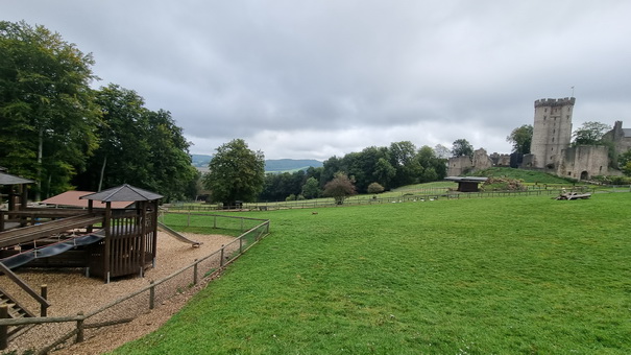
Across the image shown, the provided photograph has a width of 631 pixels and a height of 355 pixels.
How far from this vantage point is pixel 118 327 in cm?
625

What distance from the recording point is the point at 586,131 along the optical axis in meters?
60.9

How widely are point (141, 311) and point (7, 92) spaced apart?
2239 centimetres

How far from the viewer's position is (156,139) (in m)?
31.6

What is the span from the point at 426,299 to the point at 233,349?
5.10 metres

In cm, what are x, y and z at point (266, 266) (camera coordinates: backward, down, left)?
(-972, 328, 180)

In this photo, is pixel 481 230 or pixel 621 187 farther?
pixel 621 187

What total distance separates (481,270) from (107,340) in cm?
1081

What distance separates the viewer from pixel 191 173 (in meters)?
35.9

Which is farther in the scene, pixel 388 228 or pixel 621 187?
pixel 621 187

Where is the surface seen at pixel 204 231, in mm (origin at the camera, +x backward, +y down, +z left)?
(-17766, 3608, 7427)

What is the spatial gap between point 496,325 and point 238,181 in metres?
31.3

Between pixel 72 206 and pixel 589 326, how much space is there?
88.2 ft

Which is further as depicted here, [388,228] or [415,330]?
[388,228]

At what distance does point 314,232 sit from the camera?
597 inches

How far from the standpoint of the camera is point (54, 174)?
21406mm

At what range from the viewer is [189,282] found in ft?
29.2

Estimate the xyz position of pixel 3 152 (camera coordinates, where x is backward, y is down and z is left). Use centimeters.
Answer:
(-1892, -175, 2231)

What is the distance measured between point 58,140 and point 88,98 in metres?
3.87

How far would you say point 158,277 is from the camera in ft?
33.1

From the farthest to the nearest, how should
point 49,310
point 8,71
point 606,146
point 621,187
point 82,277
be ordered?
point 606,146 → point 621,187 → point 8,71 → point 82,277 → point 49,310

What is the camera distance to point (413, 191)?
47.6m

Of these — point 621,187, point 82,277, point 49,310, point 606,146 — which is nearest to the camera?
point 49,310
